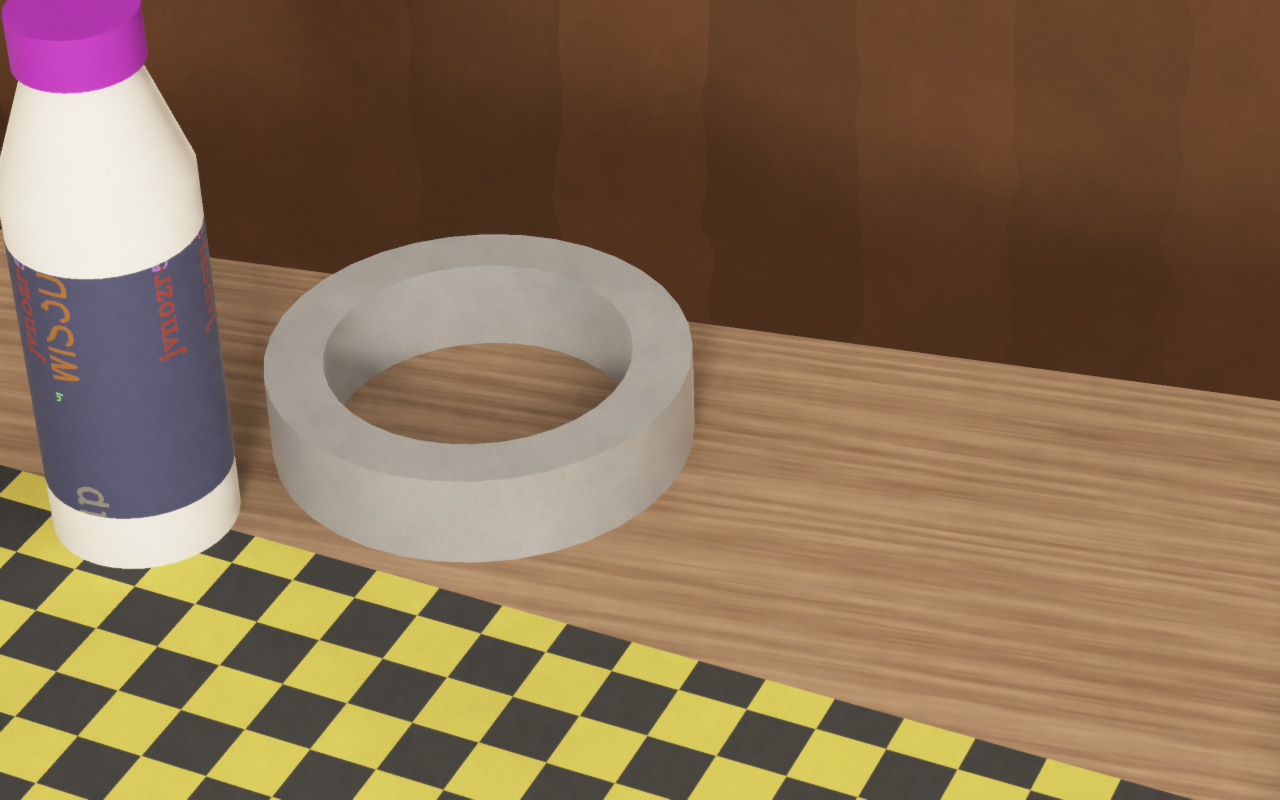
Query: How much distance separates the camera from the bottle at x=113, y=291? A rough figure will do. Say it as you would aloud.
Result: seven hundred twenty-one millimetres
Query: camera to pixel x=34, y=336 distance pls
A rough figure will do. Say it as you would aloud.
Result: seven hundred thirty-six millimetres
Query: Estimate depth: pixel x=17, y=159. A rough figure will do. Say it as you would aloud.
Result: seven hundred thirteen millimetres
